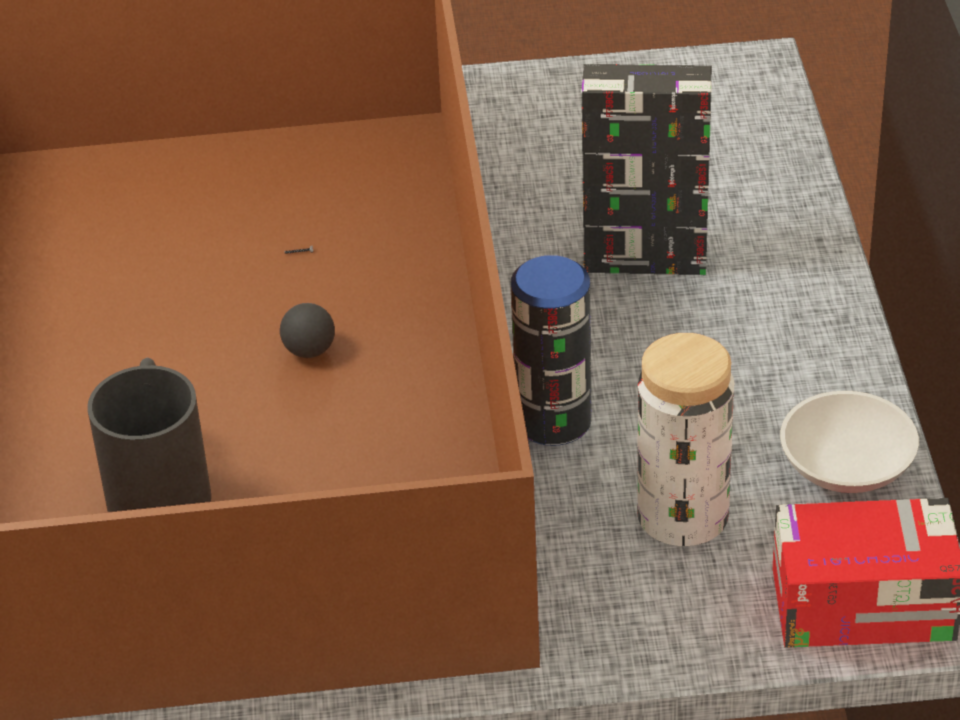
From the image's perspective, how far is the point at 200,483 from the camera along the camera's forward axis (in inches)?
64.96

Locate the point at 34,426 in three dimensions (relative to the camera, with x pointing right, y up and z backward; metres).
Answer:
(-0.314, -0.047, -1.740)

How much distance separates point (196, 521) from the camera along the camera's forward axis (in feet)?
4.731

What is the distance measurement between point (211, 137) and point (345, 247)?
184 millimetres

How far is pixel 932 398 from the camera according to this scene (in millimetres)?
2043

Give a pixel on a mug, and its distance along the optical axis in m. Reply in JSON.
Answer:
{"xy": [152, 457], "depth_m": 1.605}

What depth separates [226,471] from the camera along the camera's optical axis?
1.699m

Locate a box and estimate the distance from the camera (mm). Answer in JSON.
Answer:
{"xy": [867, 572], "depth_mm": 1529}

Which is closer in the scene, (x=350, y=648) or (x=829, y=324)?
(x=350, y=648)

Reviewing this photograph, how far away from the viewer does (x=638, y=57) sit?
205.1 cm

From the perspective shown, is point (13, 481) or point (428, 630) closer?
point (428, 630)

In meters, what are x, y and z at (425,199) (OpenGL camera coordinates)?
(-0.042, 0.124, -1.915)

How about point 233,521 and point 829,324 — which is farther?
point 829,324

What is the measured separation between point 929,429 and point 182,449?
28.58 inches

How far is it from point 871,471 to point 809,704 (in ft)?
0.630

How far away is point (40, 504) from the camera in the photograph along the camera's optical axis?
1682 mm

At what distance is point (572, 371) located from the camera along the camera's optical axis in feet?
5.455

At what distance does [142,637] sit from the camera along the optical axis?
1.503 meters

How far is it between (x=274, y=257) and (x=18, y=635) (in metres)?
0.468
